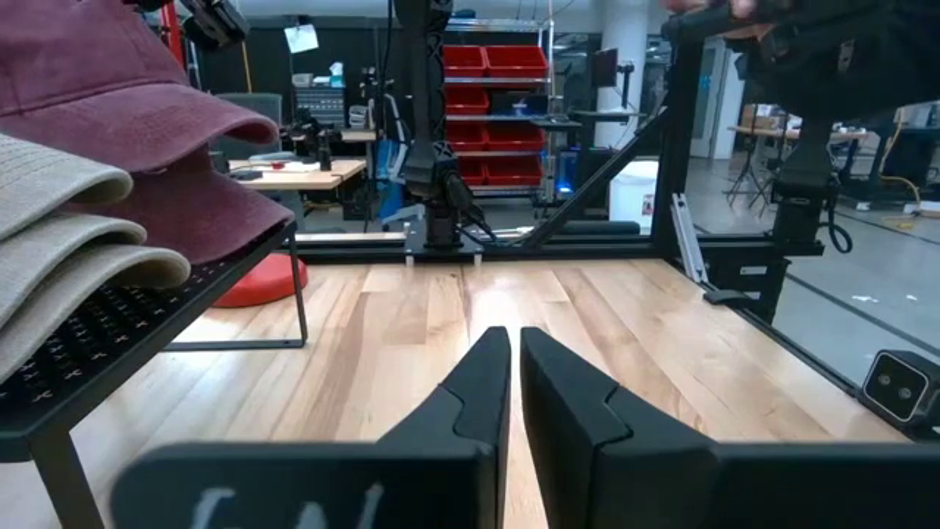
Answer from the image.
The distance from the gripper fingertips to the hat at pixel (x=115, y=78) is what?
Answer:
It's 36.5 centimeters.
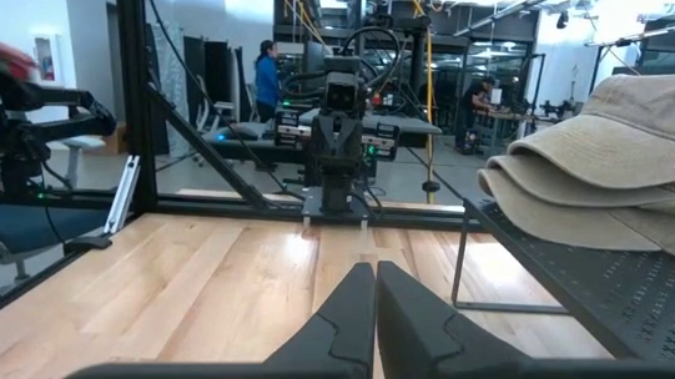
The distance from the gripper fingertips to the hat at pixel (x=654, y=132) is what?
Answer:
It's 34.4 centimeters.
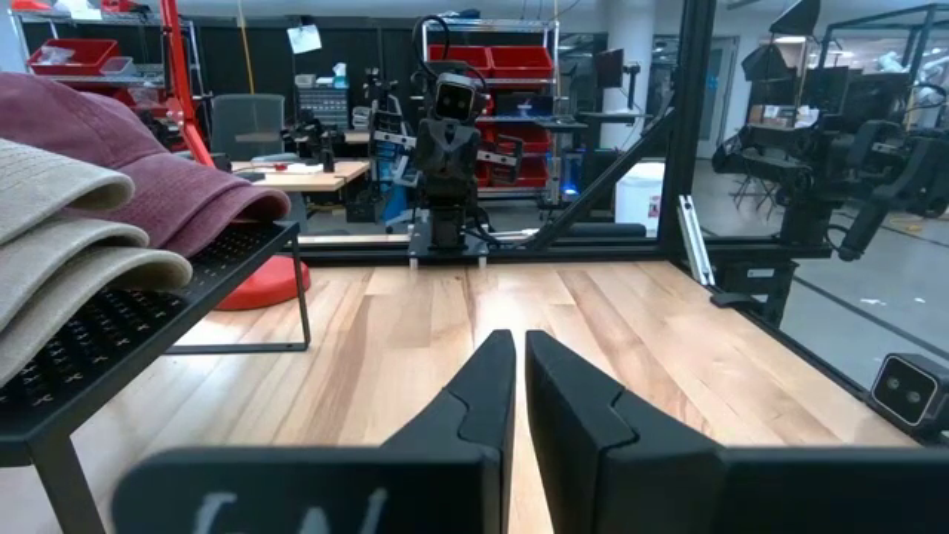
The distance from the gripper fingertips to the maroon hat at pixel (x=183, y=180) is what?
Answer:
It's 34.2 centimeters.
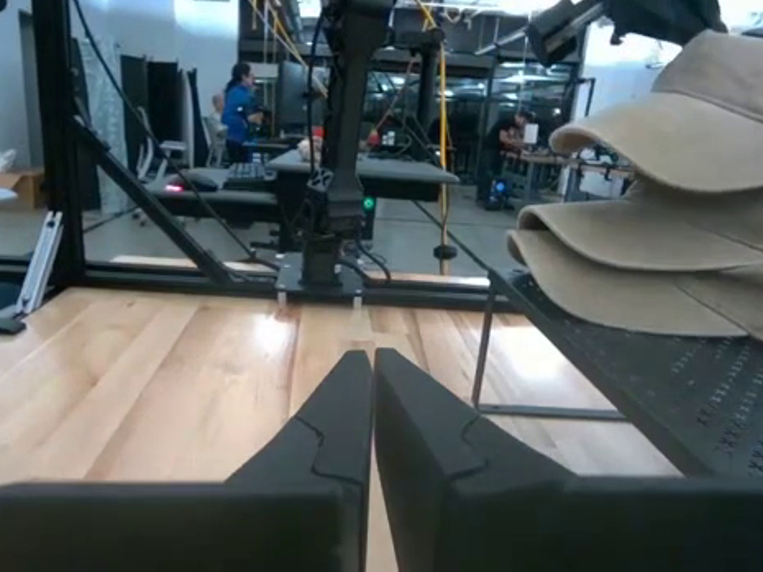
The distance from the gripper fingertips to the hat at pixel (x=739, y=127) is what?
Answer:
It's 36.3 centimeters.
